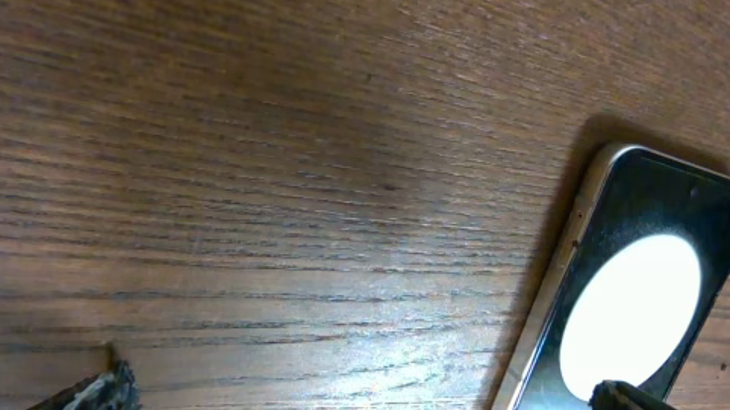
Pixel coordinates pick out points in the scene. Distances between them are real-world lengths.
The distance separating the point at 82,292 and the point at 715,295 is roughly 17.6cm.
Along the camera's viewing axis, the point at 715,295 is 15.3cm out.
The point at 635,191 appears at a camera distance of 12.5cm.
From the viewpoint of this photo, the point at 579,180 is 12.8cm away.
Along the camera's viewing axis, the point at 199,403 is 10.3cm out.
Judging by eye, the point at 249,2 is 8.6cm from the camera.
Relative to the camera, the point at 82,292 sits at a depth of 8.8cm.
